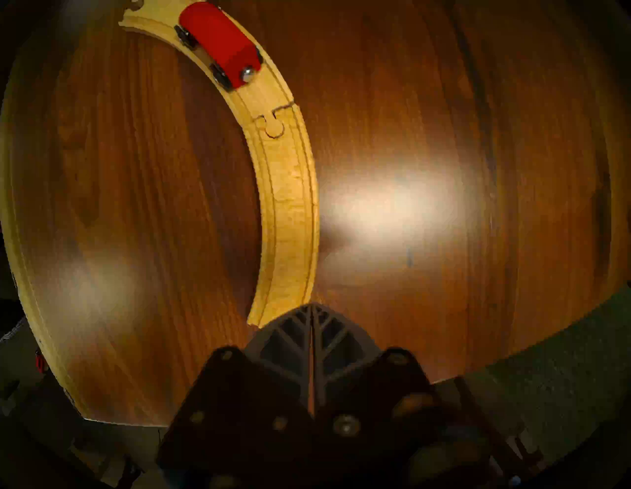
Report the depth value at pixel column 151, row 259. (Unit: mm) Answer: 178mm
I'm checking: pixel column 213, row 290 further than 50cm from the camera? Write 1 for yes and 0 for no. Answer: 0
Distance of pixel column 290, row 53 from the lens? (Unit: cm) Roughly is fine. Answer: 15cm
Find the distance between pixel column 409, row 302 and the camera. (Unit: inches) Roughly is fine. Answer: 8in
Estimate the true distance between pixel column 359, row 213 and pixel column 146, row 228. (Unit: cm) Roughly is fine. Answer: 16cm
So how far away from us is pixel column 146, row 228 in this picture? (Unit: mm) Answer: 173mm
